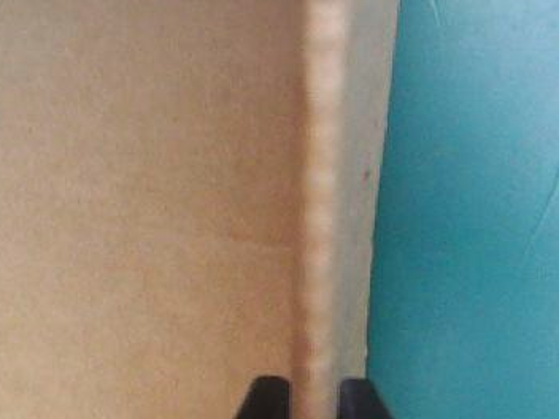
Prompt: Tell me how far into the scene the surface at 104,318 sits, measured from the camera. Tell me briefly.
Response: The surface at 104,318 sits 22.2 centimeters from the camera.

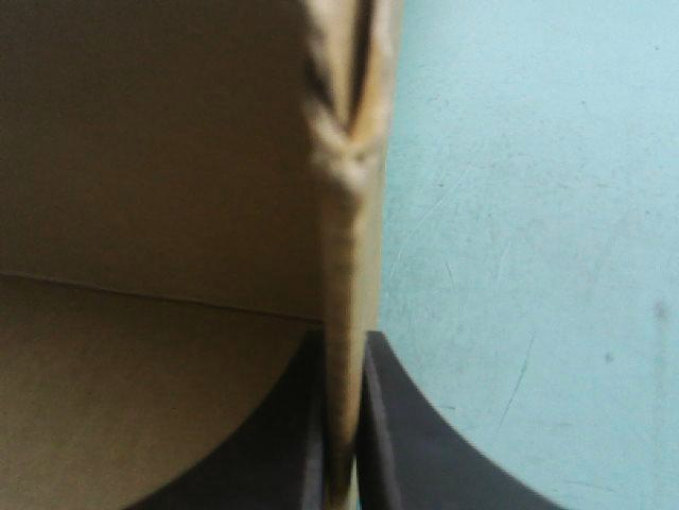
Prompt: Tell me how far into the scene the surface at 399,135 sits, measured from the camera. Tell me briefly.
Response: The surface at 399,135 sits 31.4 centimeters from the camera.

